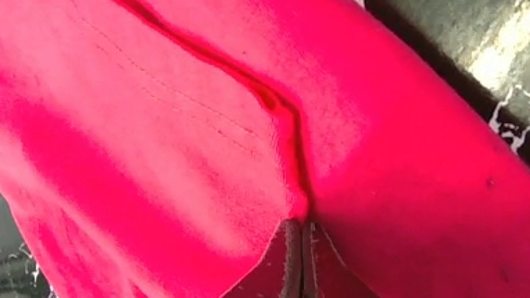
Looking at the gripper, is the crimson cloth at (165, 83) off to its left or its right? Easy: left.
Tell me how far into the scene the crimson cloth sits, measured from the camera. Around 163 mm.
